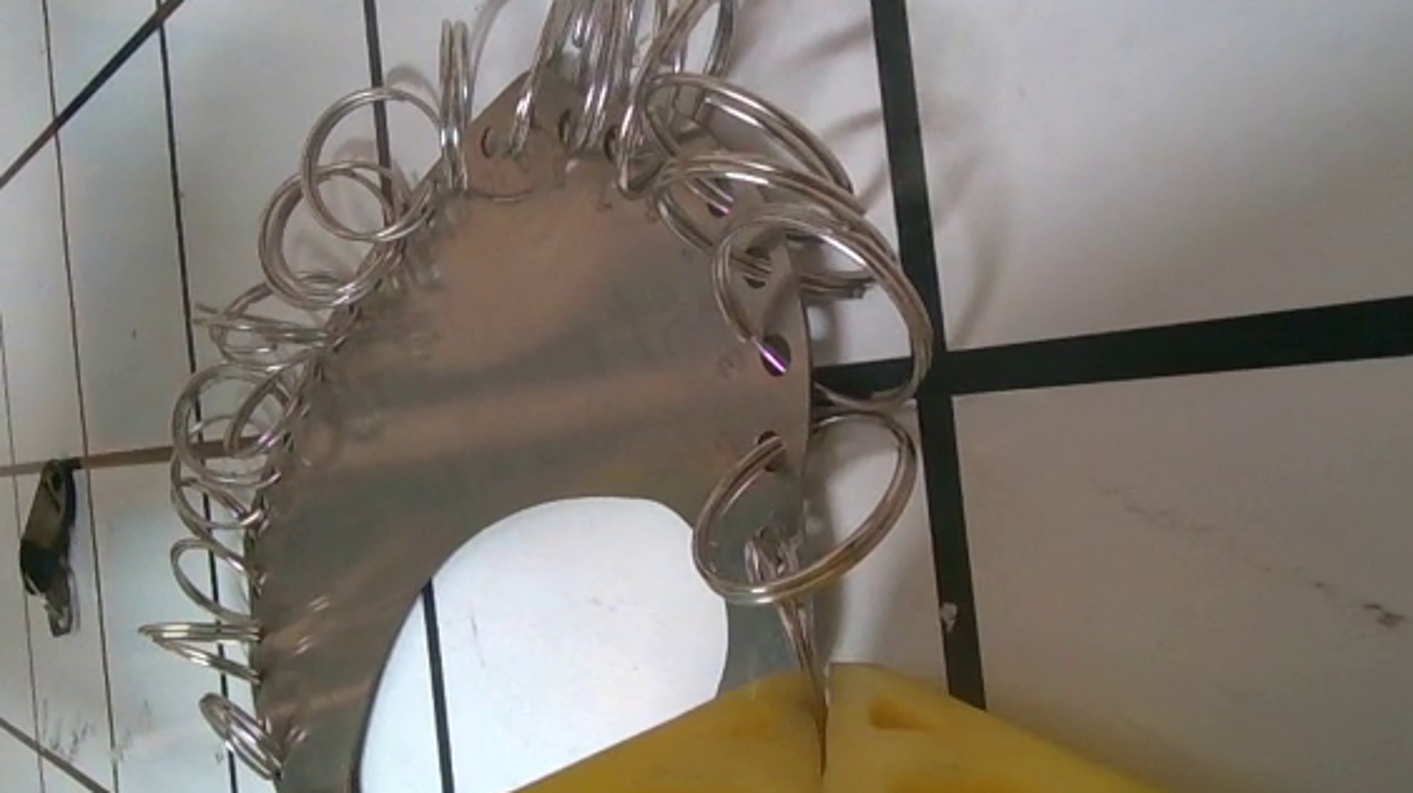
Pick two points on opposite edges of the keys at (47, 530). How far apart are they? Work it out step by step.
Real span: about 4.8 cm
Opposite edges: (45, 610), (49, 462)
Span in the image = sqrt((49 - 45)^2 + (610 - 462)^2) = 148 px
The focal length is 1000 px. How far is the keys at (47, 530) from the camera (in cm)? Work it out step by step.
Depth = focal length * real span / span in the image = 1000 * 4.8 / 148 = 32.4 cm
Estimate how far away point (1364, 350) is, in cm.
6.8
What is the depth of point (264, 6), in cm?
18.7
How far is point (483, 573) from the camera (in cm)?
14.5
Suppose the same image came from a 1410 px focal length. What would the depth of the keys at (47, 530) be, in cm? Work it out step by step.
Depth = focal length * real span / span in the image = 1410 * 4.8 / 148 = 45.7 cm
